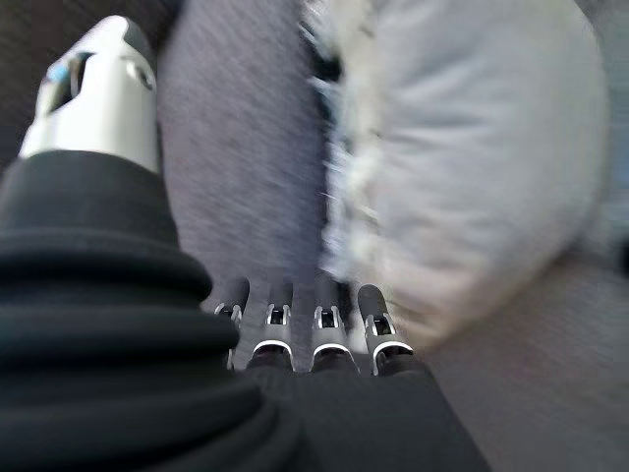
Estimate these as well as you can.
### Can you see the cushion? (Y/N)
Y.

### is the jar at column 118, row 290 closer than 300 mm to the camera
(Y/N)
No jar in view, so I can't say.

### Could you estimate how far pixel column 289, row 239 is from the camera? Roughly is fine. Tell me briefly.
About 257 mm from the camera.

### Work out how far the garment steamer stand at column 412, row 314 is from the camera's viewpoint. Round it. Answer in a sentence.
I can't tell, because I don't see any garment steamer stand.

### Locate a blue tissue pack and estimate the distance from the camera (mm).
This image doesn't seem to have a blue tissue pack in it.

